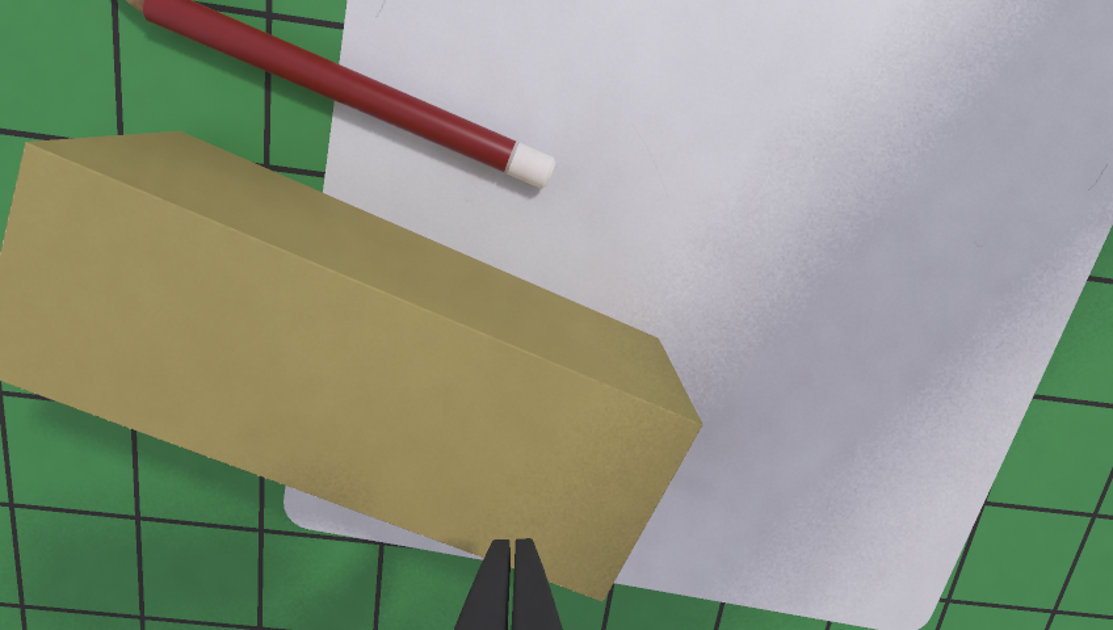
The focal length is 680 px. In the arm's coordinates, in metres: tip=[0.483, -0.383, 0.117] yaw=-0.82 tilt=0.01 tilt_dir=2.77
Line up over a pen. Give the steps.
Pen: pixel (348, 87)
Spot straight below the gripper: (517, 478)
Error right in the picture ≈ -0.043 m
Error up in the picture ≈ 0.087 m
Picture right, in the arm's axes = (cos(yaw), sin(yaw)) = (cos(-0.82), sin(-0.82)) = (0.682, -0.731)
Picture up, in the arm's axes = (-sin(yaw), cos(yaw)) = (0.731, 0.682)
Move = error right × picture right + error up × picture up = -0.043 × (0.682, -0.731) + 0.087 × (0.731, 0.682) = (0.034, 0.091) m
Goal = tip + move = (0.483, -0.383) + (0.034, 0.091) = (0.517, -0.292) m
Distance to move = √(0.034² + 0.091²) = 0.097 m
Lined up before moving (within 0.02 m)? 0.097 ≥ 0.02, so no
